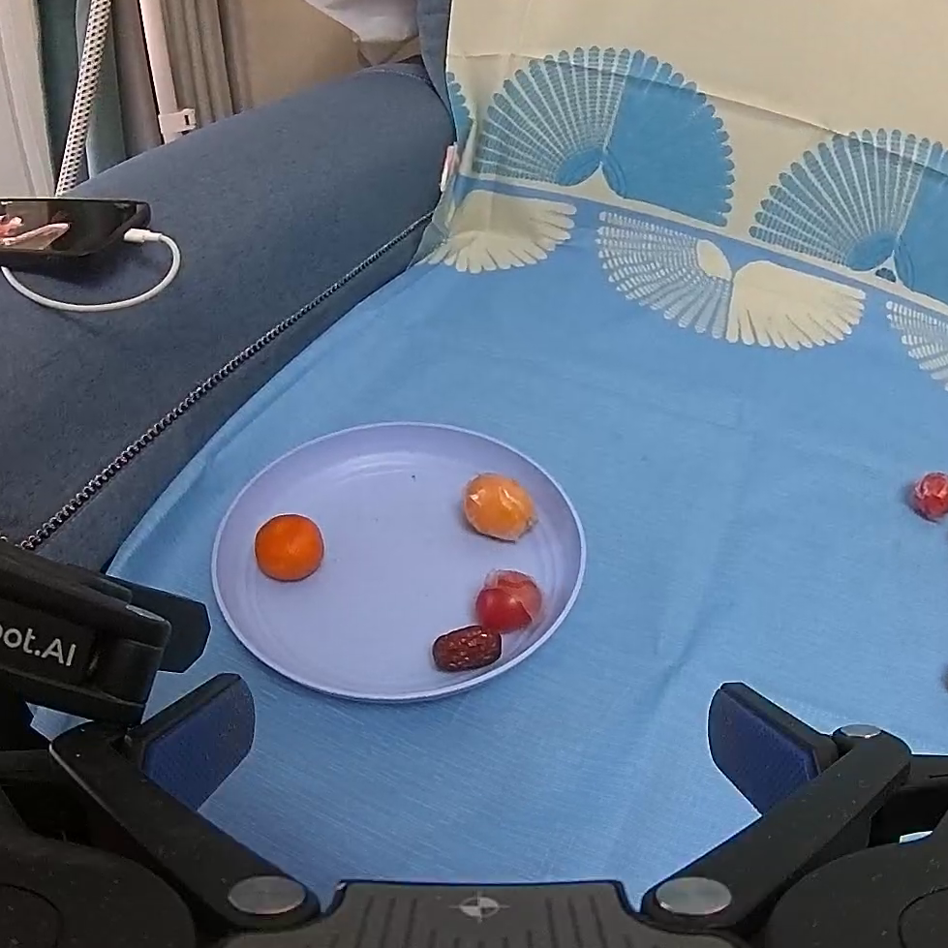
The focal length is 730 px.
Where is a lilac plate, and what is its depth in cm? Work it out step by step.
Position in the image: (404, 567)
Endpoints: (212, 562), (584, 562)
Span in the image = 584 - 212 = 372 px
True span ≈ 19.8 cm
Depth = focal length × true span / span in the image = 730 × 19.8 / 372 = 38.9 cm
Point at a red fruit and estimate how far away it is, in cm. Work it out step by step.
Position in the image: (512, 598)
Endpoints: (476, 601), (541, 601)
Span in the image = 541 - 476 = 65 px
True span ≈ 3.2 cm
Depth = focal length × true span / span in the image = 730 × 3.2 / 65 = 35.9 cm
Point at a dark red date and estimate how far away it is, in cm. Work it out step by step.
Position in the image: (474, 646)
Endpoints: (433, 657), (501, 640)
Span in the image = √((501 - 433)² + (657 - 640)²) = 70 px
True span ≈ 3.3 cm
Depth = focal length × true span / span in the image = 730 × 3.3 / 70 = 34.4 cm
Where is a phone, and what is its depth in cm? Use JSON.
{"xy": [49, 235], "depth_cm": 34.8}
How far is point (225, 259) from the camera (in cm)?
44.1
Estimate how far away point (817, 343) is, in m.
0.57
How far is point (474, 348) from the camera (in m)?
0.56
